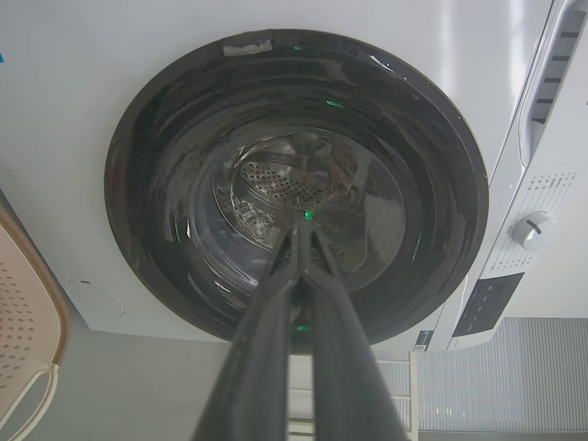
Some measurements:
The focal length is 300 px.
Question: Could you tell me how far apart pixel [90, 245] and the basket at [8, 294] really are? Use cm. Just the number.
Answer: 12.5

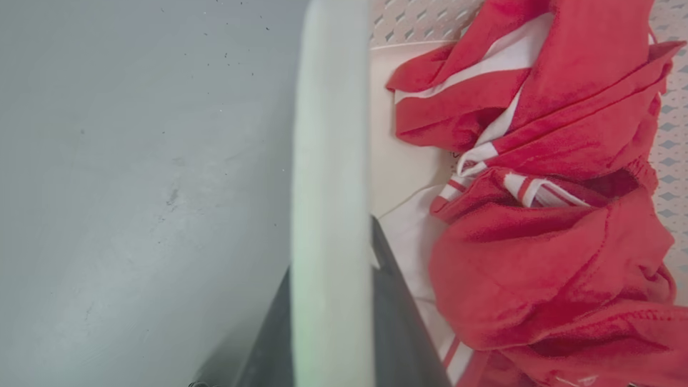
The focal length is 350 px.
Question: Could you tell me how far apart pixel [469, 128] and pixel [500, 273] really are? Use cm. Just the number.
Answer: 10.3

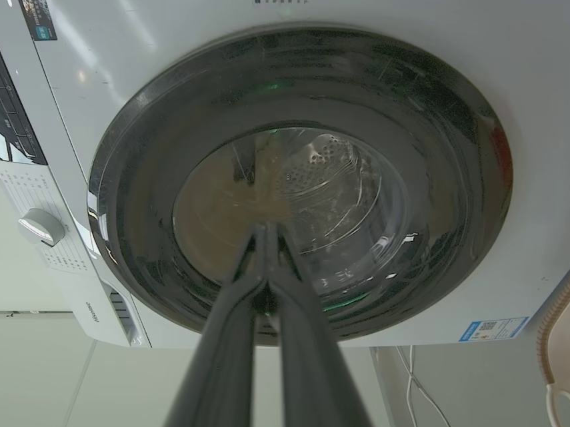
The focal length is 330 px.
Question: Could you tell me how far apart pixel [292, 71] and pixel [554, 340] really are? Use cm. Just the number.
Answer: 49.8

